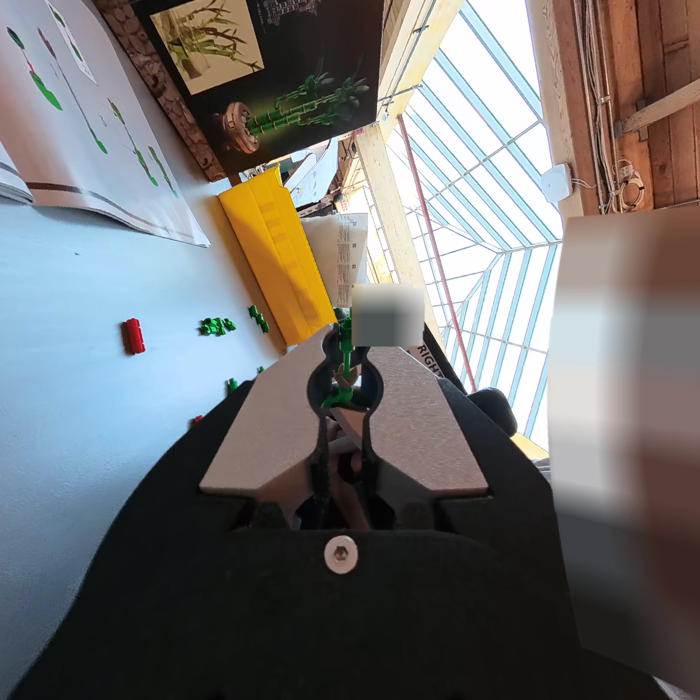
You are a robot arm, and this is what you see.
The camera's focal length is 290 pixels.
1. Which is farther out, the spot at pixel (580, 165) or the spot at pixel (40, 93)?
The spot at pixel (580, 165) is deeper.
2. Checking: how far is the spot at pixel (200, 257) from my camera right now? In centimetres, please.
It's 25.6 centimetres away.
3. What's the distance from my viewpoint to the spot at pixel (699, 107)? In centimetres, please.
That's 185.0 centimetres.
